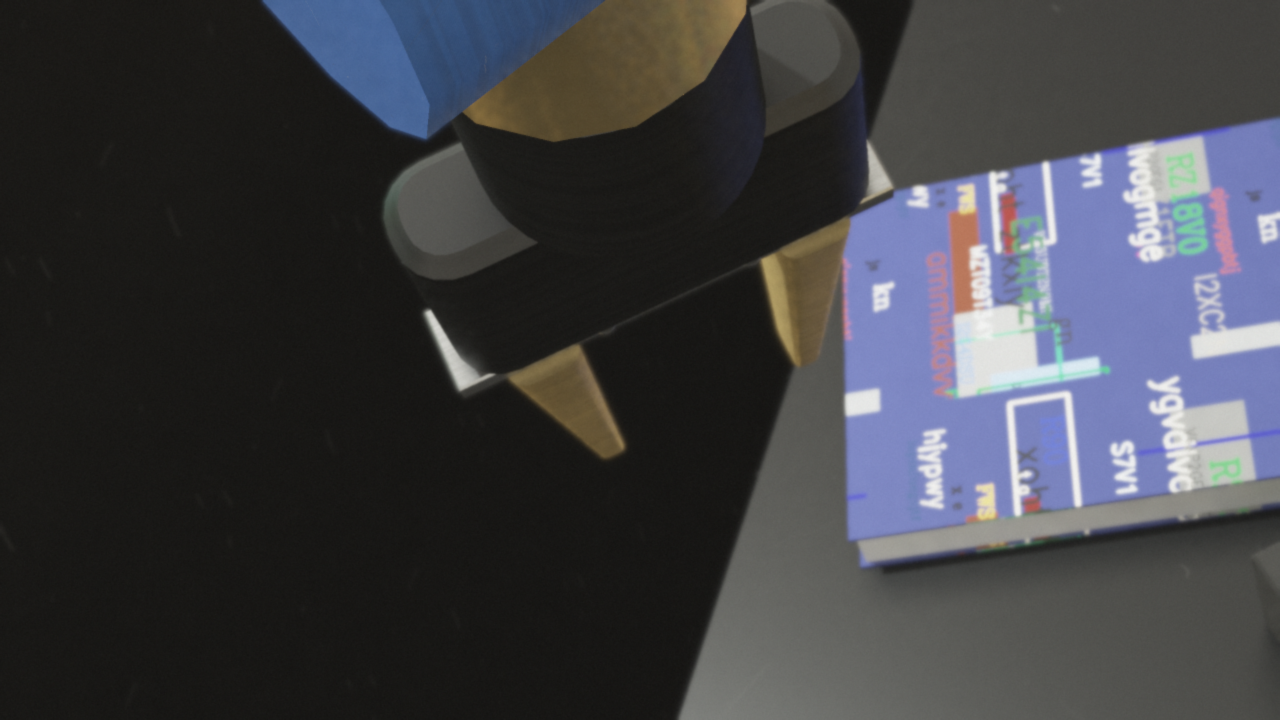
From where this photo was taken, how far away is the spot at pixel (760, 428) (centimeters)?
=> ~170.6 centimetres
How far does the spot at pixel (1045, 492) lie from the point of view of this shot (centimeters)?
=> ~72.0 centimetres
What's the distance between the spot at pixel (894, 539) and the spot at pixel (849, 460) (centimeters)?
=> ~3.4 centimetres
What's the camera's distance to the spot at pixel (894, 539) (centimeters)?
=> ~73.4 centimetres
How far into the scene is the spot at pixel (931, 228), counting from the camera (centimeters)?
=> ~80.5 centimetres
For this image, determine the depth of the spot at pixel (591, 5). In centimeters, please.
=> ~30.6 centimetres
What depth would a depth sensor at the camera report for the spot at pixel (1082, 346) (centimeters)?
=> ~75.1 centimetres
